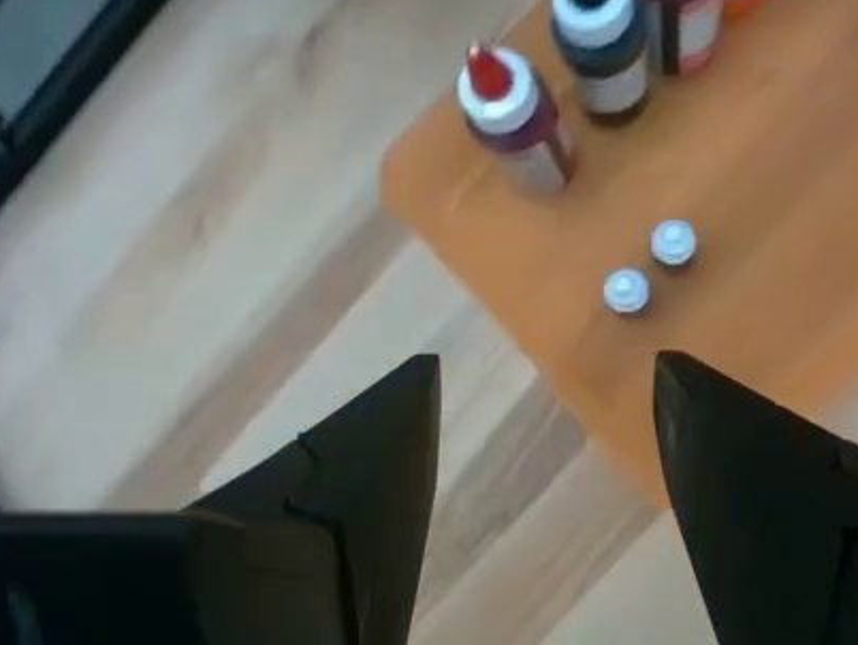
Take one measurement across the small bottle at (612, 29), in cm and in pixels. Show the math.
Actual size ~ 3.3 cm
Endpoints: (558, 49), (643, 19)
Apparent size = sqrt((643 - 558)**2 + (49 - 19)**2) = 90 px
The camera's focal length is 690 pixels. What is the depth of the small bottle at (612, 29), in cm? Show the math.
Depth = focal length * actual size / apparent size = 690 * 3.3 / 90 = 25.3 cm
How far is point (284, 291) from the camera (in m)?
0.373
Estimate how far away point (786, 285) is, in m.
0.307
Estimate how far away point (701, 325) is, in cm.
31.4
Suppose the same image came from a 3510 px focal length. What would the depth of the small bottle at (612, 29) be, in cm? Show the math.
Depth = focal length * actual size / apparent size = 3510 * 3.3 / 90 = 128.7 cm
